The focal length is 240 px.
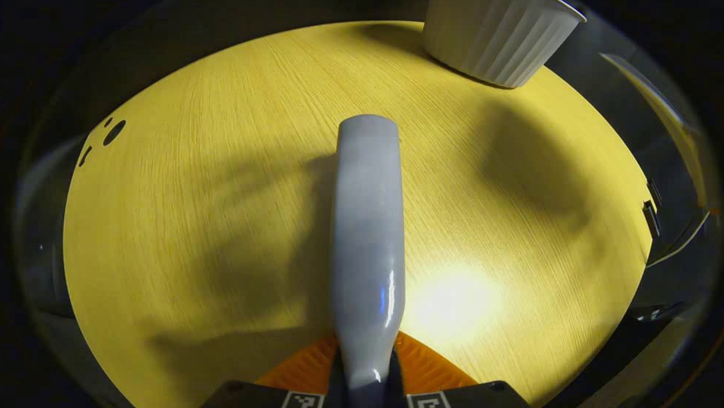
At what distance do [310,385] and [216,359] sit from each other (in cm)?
9.0

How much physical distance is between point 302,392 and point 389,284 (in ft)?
0.197

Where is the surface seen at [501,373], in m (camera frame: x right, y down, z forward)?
(0.099, 0.130, 0.101)

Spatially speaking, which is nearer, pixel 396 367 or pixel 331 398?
pixel 331 398

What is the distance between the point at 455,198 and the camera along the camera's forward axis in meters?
0.149

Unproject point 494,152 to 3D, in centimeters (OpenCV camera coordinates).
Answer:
(10.7, -5.1, 16.8)

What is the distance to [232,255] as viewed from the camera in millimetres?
126

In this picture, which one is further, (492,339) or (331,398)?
(492,339)

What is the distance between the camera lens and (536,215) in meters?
0.149

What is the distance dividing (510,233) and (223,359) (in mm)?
219

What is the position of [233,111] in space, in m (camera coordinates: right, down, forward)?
(-0.111, -0.095, 0.170)

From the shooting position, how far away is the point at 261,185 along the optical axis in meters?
0.143

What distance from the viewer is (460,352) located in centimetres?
10.9

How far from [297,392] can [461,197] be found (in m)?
0.153

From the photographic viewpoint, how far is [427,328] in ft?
0.379

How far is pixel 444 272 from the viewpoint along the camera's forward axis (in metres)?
0.129

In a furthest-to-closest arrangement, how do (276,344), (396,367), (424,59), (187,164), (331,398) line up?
(424,59)
(187,164)
(276,344)
(396,367)
(331,398)

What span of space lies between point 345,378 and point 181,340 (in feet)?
0.412

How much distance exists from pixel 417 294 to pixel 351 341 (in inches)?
2.33

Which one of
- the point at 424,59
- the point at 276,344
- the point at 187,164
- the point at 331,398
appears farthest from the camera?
the point at 424,59

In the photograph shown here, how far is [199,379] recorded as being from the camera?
0.290ft

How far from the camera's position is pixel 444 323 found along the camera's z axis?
4.60 inches
